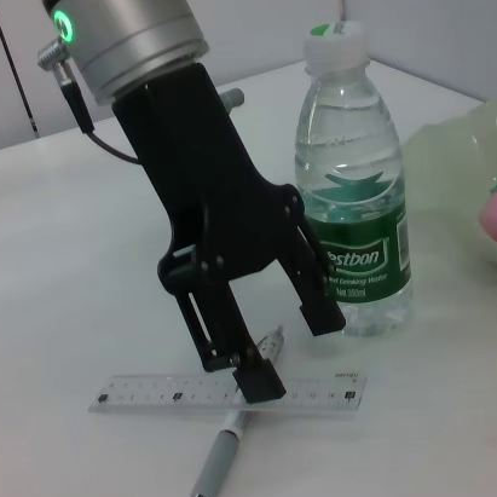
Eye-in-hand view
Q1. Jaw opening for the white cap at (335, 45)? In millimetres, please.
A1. 31 millimetres or so.

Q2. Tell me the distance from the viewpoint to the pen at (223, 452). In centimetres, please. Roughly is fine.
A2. Roughly 37 centimetres.

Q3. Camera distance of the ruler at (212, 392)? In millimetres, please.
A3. That's 419 millimetres.

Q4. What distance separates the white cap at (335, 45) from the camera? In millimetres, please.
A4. I'd say 359 millimetres.

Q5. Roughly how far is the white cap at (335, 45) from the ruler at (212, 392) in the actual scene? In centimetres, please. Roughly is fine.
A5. ~20 centimetres

